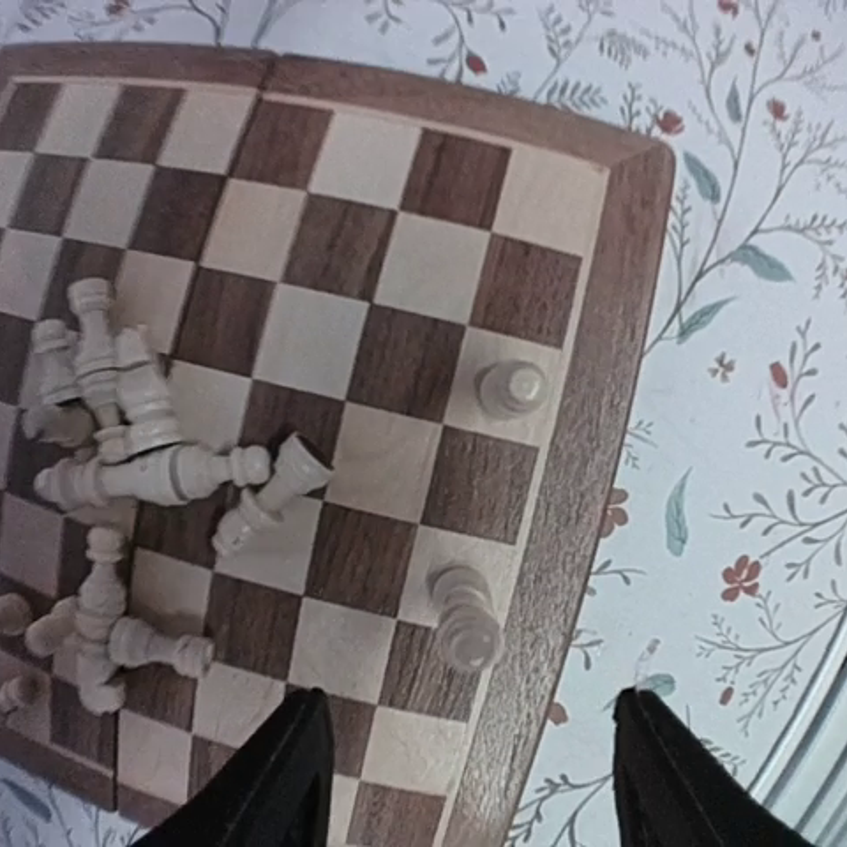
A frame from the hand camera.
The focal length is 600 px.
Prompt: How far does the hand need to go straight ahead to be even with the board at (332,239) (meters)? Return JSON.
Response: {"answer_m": 0.121}

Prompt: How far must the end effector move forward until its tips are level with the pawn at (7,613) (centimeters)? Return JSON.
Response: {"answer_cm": 5.1}

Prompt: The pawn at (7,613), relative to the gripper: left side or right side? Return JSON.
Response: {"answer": "left"}

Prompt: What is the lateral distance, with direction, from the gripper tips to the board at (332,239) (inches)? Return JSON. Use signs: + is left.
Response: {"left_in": 1.7}

